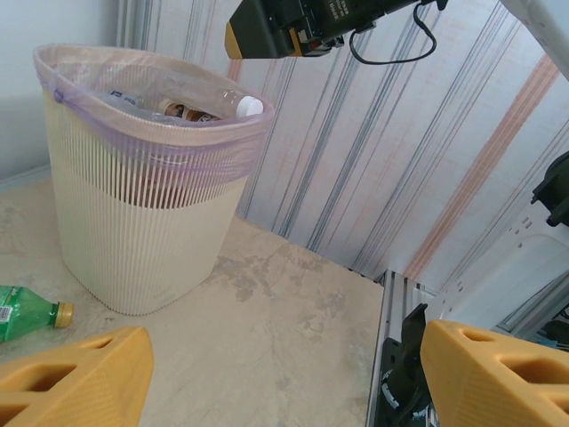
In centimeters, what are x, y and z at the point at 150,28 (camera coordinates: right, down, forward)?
(-28.3, -39.6, 74.6)

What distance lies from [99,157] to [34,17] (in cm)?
48.2

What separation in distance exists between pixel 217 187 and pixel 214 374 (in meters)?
0.25

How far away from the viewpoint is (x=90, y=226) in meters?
0.42

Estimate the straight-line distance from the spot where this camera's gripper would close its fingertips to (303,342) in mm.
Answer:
487

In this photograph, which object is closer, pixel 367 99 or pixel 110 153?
pixel 110 153

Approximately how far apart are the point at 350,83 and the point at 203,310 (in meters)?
0.49

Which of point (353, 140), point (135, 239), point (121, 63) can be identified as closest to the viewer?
point (135, 239)

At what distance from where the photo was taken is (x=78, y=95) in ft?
1.06

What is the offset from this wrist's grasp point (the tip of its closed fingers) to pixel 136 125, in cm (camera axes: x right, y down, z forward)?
(-13.5, -11.3, 22.6)

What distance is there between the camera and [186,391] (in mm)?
427

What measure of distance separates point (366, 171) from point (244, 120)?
0.39m

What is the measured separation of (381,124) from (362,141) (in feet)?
0.16

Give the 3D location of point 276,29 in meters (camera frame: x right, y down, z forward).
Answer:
(-0.004, -0.164, 0.311)

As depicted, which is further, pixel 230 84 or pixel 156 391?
pixel 230 84

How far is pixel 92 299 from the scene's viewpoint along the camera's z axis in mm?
490

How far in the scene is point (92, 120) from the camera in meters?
0.33

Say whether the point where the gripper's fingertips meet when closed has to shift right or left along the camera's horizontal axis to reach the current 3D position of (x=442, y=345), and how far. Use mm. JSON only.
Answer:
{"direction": "right", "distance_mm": 38}

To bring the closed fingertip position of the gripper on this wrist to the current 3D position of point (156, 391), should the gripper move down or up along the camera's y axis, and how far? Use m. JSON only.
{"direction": "down", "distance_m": 0.183}

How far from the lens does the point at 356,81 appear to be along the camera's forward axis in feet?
2.14

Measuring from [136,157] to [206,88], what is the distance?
239mm

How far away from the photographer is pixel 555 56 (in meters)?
0.29

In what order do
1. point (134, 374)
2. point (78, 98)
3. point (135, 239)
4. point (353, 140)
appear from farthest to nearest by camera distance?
point (353, 140) → point (135, 239) → point (78, 98) → point (134, 374)

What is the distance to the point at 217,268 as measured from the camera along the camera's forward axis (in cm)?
62.3

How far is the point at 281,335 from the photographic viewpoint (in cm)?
54.4

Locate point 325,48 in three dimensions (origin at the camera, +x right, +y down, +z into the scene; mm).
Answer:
(45, -162, 344)

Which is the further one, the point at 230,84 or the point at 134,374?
the point at 230,84
